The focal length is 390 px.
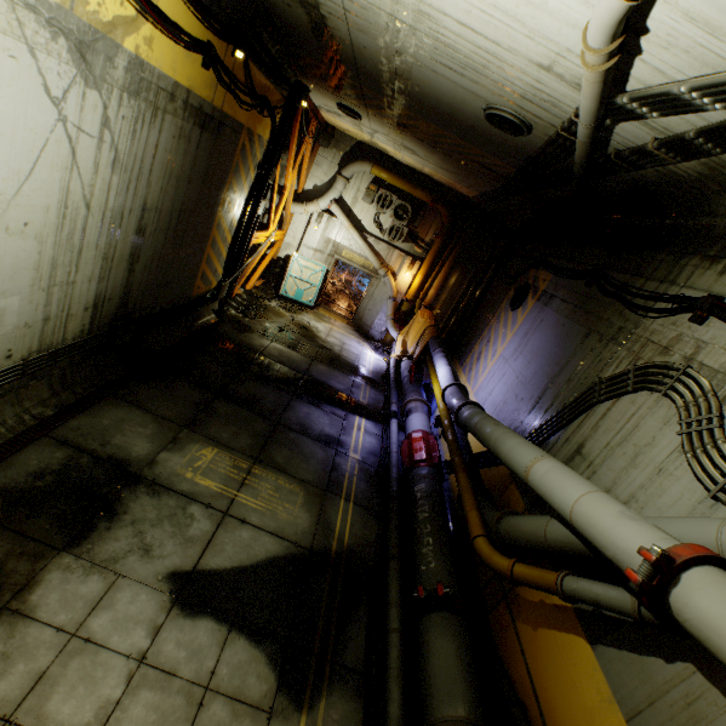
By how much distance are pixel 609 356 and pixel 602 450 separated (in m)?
1.67

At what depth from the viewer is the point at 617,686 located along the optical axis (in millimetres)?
3956

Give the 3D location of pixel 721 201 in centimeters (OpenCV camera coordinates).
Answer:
(482, -216, 538)

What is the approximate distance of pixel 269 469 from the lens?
743cm

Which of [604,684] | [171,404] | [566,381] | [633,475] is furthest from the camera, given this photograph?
[171,404]

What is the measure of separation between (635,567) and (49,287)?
760cm

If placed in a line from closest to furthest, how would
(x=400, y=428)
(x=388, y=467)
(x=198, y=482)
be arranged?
(x=198, y=482)
(x=388, y=467)
(x=400, y=428)

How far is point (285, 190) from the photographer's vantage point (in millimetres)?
14604

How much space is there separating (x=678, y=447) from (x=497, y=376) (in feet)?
17.8

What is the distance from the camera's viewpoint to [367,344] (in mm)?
17202

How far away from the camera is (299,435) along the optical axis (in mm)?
8863

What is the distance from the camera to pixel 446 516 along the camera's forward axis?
24.4 feet

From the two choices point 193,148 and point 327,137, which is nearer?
point 193,148

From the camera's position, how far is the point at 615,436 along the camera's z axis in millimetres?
5512

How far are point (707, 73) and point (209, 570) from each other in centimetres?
745

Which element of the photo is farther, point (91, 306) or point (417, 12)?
point (91, 306)

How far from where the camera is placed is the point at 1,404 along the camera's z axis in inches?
219

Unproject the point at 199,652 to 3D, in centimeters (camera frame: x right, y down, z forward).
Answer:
(-186, 330, 430)

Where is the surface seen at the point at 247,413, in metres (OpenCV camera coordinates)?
(-2.61, 1.16, 8.67)

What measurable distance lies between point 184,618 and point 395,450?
5960 mm

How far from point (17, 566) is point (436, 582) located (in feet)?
17.0

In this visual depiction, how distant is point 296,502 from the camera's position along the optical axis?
7.00 meters
